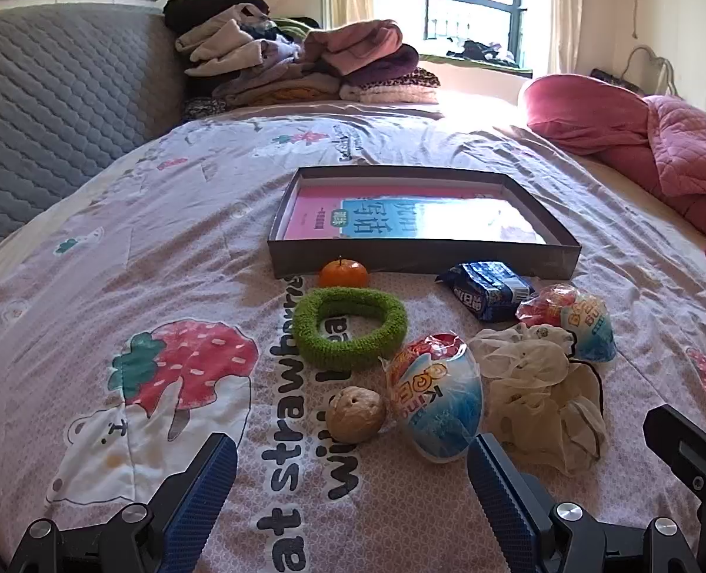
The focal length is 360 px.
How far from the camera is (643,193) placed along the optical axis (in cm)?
65.4

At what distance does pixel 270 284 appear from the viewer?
1.023 ft

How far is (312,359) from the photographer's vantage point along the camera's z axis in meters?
0.223

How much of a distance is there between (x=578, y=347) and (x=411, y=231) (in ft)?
0.717

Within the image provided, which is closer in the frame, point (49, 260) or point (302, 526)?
point (302, 526)

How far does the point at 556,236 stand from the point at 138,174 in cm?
71.3

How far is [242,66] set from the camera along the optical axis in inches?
44.81

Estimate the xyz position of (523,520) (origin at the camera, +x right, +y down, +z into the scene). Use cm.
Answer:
(4.0, 5.2, 6.4)

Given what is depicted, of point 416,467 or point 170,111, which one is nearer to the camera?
point 416,467

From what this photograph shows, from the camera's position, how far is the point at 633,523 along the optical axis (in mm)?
125

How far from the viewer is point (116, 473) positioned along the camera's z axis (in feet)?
0.531

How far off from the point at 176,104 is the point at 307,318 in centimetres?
134.4

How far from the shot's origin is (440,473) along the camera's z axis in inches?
6.56

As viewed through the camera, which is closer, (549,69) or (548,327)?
(548,327)

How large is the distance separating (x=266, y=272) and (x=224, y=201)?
191 millimetres

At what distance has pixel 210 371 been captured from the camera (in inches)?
8.80

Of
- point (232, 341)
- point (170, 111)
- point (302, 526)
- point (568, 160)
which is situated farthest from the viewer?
point (170, 111)

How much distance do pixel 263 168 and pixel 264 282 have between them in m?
0.328

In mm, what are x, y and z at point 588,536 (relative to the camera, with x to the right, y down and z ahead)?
(52, 52, 53)

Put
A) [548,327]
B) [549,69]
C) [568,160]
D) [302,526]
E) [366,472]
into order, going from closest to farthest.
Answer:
[302,526] < [366,472] < [548,327] < [568,160] < [549,69]

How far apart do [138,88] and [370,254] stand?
1.140 m

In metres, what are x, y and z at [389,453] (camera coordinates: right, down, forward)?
(0.020, 0.089, 0.179)

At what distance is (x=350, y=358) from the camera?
21.6 cm
